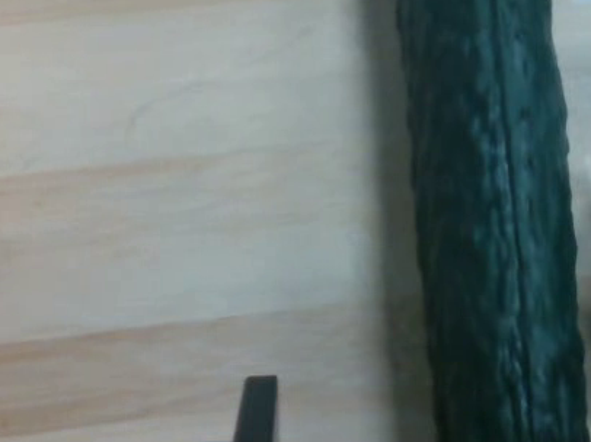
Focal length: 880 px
- estimated depth of the cucumber near (498,231): 18.9 cm
- point-to-point distance the spot at (294,377)–the cucumber near (498,231): 6.8 cm
- the spot at (457,138) z distance from camera: 19.9 cm
- distance from camera to the spot at (219,303): 23.1 cm
